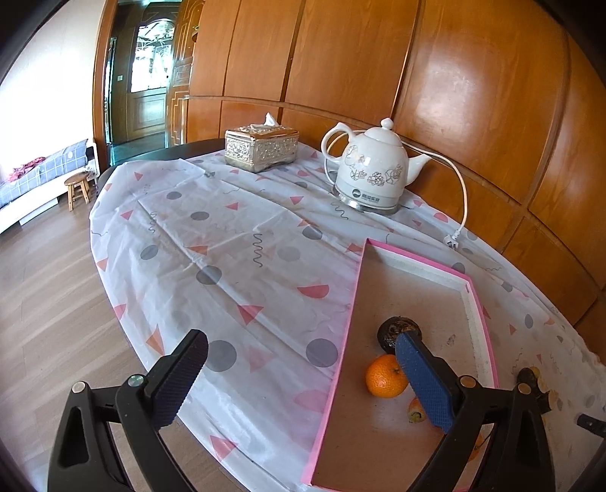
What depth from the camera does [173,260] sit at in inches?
10.12

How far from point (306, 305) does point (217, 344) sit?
0.333 ft

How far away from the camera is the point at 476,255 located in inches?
16.33

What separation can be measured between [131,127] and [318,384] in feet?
14.142

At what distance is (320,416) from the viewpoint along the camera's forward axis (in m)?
0.159

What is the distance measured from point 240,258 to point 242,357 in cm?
13.3

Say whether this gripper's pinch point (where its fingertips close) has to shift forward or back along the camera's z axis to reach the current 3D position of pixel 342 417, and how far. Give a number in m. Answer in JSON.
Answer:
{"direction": "forward", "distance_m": 0.027}

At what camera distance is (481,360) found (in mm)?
198

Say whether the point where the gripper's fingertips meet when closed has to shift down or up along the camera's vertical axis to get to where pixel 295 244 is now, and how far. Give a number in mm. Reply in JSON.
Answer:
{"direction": "up", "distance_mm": 62}

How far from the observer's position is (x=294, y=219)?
367mm

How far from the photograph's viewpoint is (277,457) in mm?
133

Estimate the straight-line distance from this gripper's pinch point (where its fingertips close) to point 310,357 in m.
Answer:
0.085

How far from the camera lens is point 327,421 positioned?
13.0 cm

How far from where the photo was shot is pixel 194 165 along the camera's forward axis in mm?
496

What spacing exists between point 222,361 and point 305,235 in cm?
22.1

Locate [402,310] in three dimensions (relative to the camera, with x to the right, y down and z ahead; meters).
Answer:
(0.123, 0.056, 0.260)

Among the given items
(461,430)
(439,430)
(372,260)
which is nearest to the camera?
(461,430)

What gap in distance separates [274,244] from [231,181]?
23.3 cm

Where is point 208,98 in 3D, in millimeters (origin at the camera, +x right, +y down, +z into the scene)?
(-440, -787, 841)

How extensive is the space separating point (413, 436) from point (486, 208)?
1.660ft

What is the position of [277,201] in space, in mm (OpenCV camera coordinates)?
(-44, -116, 421)

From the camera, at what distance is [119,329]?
200 mm

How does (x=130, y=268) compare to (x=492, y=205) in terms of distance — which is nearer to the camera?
(x=130, y=268)

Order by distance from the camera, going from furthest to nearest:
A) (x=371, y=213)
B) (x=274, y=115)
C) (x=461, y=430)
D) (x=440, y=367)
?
1. (x=274, y=115)
2. (x=371, y=213)
3. (x=440, y=367)
4. (x=461, y=430)

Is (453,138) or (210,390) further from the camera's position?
(453,138)

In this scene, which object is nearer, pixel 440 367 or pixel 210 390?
pixel 440 367

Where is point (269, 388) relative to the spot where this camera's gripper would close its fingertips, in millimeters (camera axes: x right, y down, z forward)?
(-26, 68, 40)
